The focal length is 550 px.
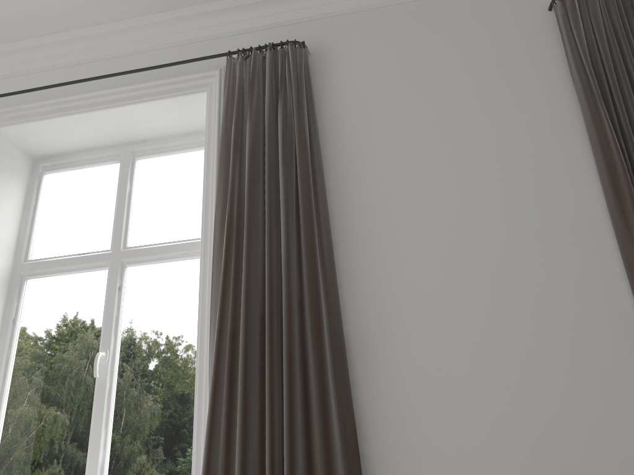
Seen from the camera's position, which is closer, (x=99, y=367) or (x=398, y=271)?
(x=398, y=271)

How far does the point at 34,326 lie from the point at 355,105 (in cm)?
183

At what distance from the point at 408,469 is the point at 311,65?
171 centimetres

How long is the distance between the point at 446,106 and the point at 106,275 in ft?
5.77

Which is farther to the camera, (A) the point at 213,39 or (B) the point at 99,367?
(A) the point at 213,39

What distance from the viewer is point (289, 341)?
1.81 metres

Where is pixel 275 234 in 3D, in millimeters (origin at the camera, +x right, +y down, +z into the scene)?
(-154, -13, 2025)

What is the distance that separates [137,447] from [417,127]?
1.77m

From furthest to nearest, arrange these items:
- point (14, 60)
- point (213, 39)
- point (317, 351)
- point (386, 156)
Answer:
1. point (14, 60)
2. point (213, 39)
3. point (386, 156)
4. point (317, 351)

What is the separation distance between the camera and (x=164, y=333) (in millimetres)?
2487

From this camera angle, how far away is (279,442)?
1.73 m

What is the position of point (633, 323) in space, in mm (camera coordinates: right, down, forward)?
(1031, 279, 1787)

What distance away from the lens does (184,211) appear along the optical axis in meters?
2.72

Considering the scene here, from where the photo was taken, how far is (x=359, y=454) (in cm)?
175

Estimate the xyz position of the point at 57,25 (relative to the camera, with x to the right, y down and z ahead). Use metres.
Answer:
(-1.27, -1.05, 2.70)

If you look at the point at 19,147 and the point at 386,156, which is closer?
the point at 386,156

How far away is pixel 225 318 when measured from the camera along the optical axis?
1.92 m

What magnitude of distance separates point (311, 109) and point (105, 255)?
1.24 m

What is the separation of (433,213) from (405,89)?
60 cm

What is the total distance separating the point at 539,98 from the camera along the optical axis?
2178mm

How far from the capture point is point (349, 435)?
1.77m

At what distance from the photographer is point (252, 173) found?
2133 millimetres

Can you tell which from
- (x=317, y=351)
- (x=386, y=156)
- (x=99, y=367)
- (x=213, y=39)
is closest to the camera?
(x=317, y=351)
